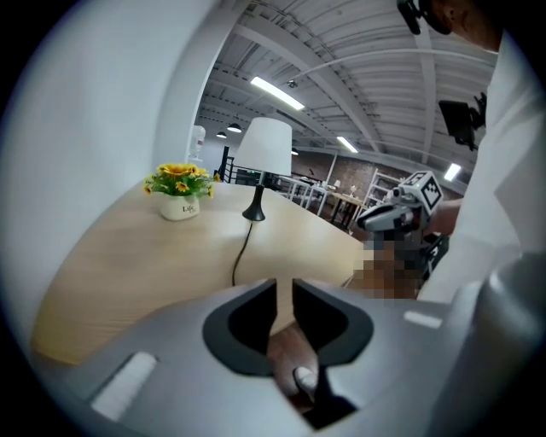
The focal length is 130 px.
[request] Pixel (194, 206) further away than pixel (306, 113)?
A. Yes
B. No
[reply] B. No
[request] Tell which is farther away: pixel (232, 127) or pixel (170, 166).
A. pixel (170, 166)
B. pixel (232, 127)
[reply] B. pixel (232, 127)
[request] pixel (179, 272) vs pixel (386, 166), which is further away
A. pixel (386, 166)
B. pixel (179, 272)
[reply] A. pixel (386, 166)
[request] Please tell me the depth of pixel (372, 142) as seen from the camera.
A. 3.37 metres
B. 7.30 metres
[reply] A. 3.37 metres
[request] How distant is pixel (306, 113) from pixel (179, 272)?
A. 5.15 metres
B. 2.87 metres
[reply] A. 5.15 metres
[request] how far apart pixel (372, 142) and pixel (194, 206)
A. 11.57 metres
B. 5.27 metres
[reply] B. 5.27 metres
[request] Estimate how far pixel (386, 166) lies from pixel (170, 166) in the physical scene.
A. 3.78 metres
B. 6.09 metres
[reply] B. 6.09 metres
